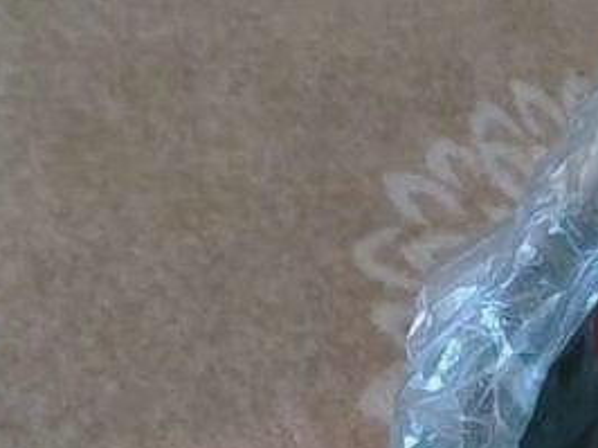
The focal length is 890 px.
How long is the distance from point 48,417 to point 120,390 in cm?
4.0

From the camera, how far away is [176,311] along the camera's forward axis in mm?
518

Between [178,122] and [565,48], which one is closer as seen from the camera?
[178,122]

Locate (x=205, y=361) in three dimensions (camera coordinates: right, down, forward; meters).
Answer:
(-0.053, 0.079, 0.505)

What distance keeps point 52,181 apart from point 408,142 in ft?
0.758

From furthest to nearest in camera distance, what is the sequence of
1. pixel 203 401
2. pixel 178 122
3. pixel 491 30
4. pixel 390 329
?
pixel 491 30, pixel 178 122, pixel 390 329, pixel 203 401

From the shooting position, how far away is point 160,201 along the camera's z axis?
55.5 centimetres

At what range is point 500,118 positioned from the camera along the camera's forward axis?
63.5 cm

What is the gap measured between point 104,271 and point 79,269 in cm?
1.4

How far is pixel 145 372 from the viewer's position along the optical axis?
0.496m

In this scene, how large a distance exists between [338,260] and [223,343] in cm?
9.2

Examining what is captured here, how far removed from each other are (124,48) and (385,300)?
24.3cm

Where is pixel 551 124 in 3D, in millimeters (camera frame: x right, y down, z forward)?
(183, -71, 639)

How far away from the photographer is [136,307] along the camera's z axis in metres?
0.516

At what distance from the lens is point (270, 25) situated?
2.111 ft

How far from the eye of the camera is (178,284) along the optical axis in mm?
527

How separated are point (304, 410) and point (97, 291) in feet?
0.449

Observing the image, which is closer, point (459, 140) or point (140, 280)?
point (140, 280)

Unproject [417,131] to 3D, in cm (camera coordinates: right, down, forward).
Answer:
(8.2, -6.2, 61.6)

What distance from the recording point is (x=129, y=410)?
48.3cm

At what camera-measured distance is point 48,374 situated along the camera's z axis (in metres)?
0.487

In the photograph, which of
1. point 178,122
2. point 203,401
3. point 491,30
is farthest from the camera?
point 491,30

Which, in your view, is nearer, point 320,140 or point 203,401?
point 203,401
